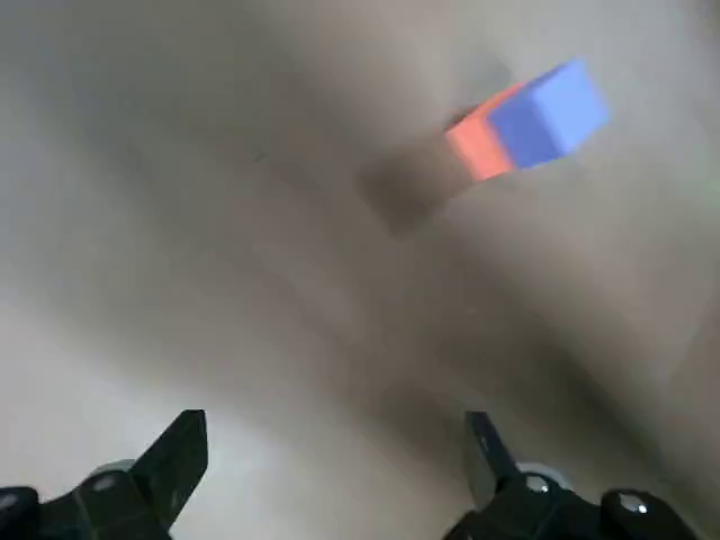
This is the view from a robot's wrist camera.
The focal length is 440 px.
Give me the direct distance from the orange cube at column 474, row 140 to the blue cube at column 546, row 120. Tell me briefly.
Somewhere around 0.090 metres.

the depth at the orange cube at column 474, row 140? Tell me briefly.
Close to 0.430 metres.

